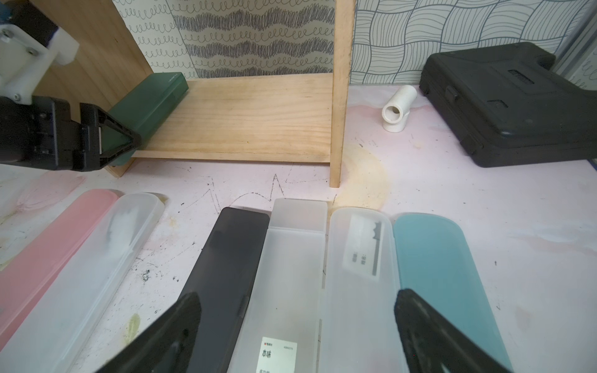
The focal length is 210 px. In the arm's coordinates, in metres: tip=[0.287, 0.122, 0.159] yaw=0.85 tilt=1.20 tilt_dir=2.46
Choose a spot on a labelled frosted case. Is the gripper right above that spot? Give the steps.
Labelled frosted case: at (276, 342)
Where the gripper would land: (309, 343)
Gap right in the image ≈ -0.030 m
Gap up in the image ≈ 0.001 m
Image right, in the arm's axes = (cos(yaw), sin(yaw)) = (cos(0.85), sin(0.85)) = (0.660, 0.751)
Image up, in the arm's axes = (-sin(yaw), cos(yaw)) = (-0.751, 0.660)
Move = gap right · image right + gap up · image up = -0.030 · (0.660, 0.751) + 0.001 · (-0.751, 0.660) = (-0.021, -0.022) m
Goal = tip + move = (0.287, 0.122) + (-0.021, -0.022) = (0.266, 0.100) m
Length of the move = √((-0.021)² + (-0.022)²) = 0.030 m
Lined up (within 0.02 m)? 0.030 ≥ 0.02, so no
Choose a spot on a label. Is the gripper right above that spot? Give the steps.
Label: at (276, 360)
Where the gripper would land: (309, 343)
Gap right in the image ≈ -0.028 m
Gap up in the image ≈ -0.012 m
Image right, in the arm's axes = (cos(yaw), sin(yaw)) = (cos(0.85), sin(0.85)) = (0.660, 0.751)
Image up, in the arm's axes = (-sin(yaw), cos(yaw)) = (-0.751, 0.660)
Move = gap right · image right + gap up · image up = -0.028 · (0.660, 0.751) + (-0.012) · (-0.751, 0.660) = (-0.009, -0.029) m
Goal = tip + move = (0.287, 0.122) + (-0.009, -0.029) = (0.278, 0.093) m
Length of the move = √((-0.009)² + (-0.029)²) = 0.030 m
Lined up (within 0.02 m)? 0.030 ≥ 0.02, so no
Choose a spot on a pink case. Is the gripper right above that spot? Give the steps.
Pink case: at (73, 219)
Where the gripper would land: (309, 343)
Gap right in the image ≈ -0.344 m
Gap up in the image ≈ 0.138 m
Image right, in the arm's axes = (cos(yaw), sin(yaw)) = (cos(0.85), sin(0.85)) = (0.660, 0.751)
Image up, in the arm's axes = (-sin(yaw), cos(yaw)) = (-0.751, 0.660)
Move = gap right · image right + gap up · image up = -0.344 · (0.660, 0.751) + 0.138 · (-0.751, 0.660) = (-0.331, -0.167) m
Goal = tip + move = (0.287, 0.122) + (-0.331, -0.167) = (-0.044, -0.045) m
Length of the move = √((-0.331)² + (-0.167)²) = 0.371 m
Lined up (within 0.02 m)? 0.371 ≥ 0.02, so no
